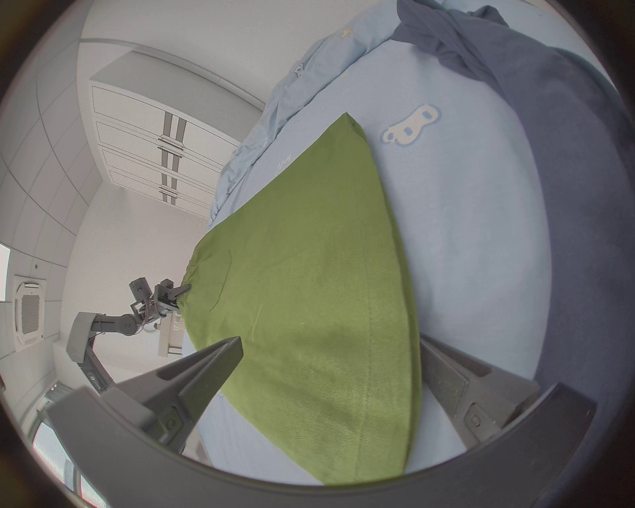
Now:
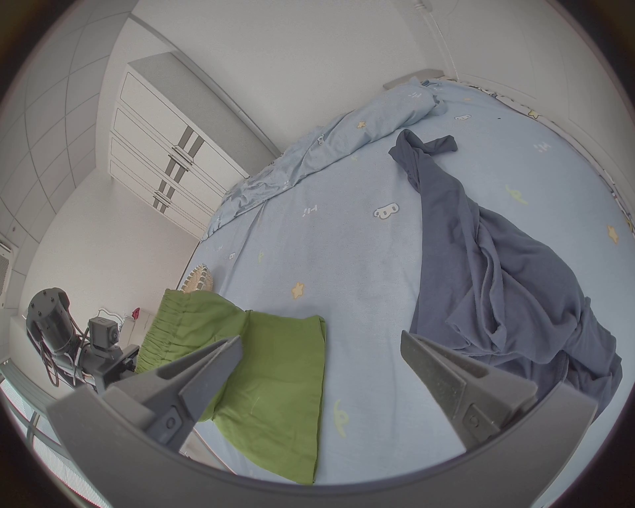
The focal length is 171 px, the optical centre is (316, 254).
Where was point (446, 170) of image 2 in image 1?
out of view
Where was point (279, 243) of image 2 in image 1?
hidden
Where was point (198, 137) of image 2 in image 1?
[180, 119]
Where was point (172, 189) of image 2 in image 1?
[173, 179]
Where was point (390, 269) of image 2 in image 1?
[436, 296]
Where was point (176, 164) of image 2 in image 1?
[168, 154]
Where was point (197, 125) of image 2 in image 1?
[175, 107]
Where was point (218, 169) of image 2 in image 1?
[210, 146]
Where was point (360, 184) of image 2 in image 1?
[353, 99]
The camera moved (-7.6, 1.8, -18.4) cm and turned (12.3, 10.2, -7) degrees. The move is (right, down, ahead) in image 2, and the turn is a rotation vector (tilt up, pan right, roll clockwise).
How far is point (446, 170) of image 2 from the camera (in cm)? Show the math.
Match in image 1: out of view, so can't triangulate
Estimated depth ≈ 27.7 cm
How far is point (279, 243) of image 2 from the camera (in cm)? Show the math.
Match in image 1: hidden, so can't triangulate
Estimated depth ≈ 48.7 cm
